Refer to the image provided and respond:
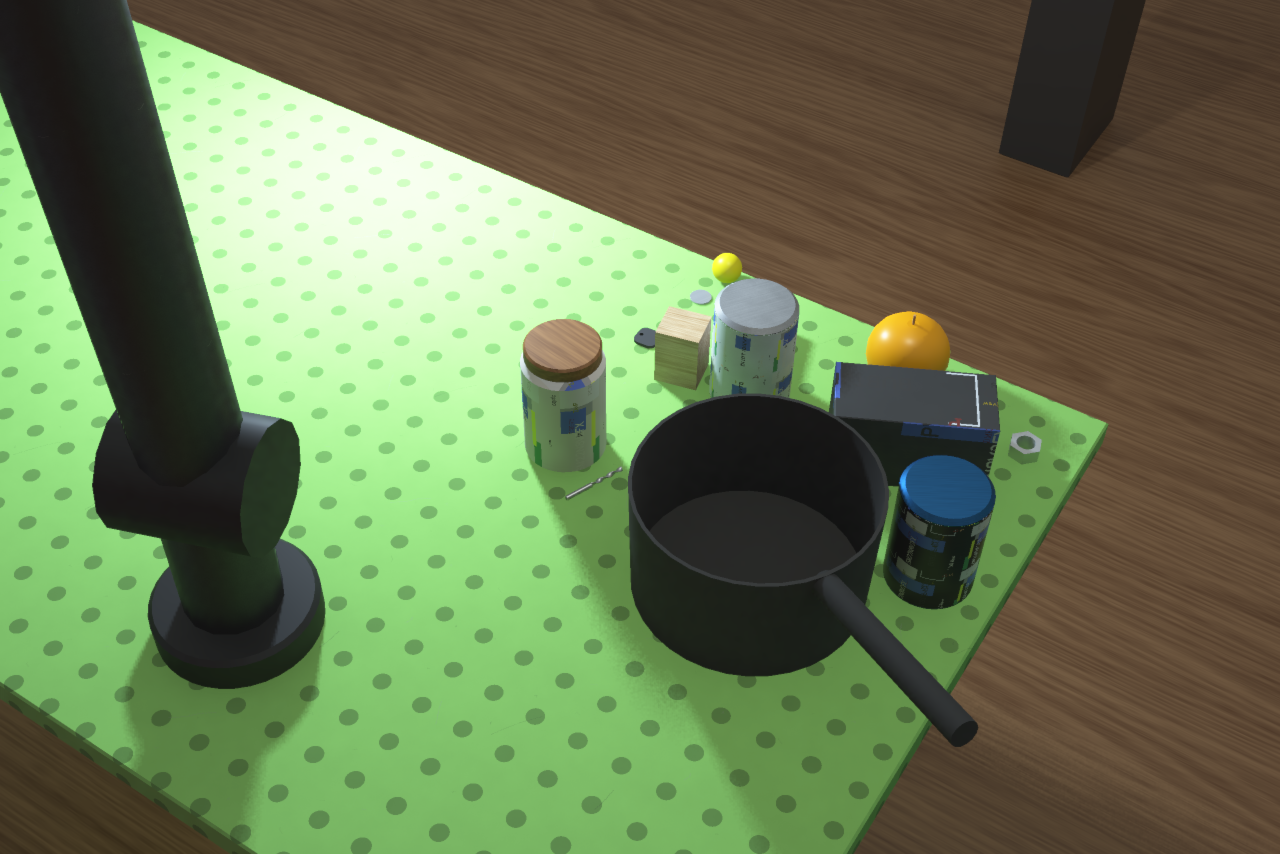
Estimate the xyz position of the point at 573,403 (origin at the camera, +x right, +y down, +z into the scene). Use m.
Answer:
(-0.055, -0.019, 1.271)

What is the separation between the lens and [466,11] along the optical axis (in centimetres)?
311.8

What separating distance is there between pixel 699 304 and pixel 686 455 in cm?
26.9

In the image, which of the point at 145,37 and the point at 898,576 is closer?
the point at 898,576

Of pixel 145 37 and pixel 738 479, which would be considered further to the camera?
pixel 145 37

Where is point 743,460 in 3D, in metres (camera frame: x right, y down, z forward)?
(0.087, 0.028, 1.293)

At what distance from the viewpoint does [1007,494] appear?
4.348 feet

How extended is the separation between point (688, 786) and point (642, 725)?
0.062 meters

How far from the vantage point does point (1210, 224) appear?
8.715 ft

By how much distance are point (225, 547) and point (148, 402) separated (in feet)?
0.437

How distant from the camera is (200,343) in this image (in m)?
0.974

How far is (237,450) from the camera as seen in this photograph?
3.427 feet

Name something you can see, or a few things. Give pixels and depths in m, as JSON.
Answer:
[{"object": "jar", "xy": [564, 395], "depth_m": 1.262}, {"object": "block", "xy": [682, 348], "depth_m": 1.380}]

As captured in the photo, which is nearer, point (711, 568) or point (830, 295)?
point (711, 568)

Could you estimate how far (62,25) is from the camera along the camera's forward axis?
78.1 centimetres

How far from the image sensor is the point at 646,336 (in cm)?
145.7

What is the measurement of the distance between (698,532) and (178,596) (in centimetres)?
42.1

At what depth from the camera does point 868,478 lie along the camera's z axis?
1.215 m
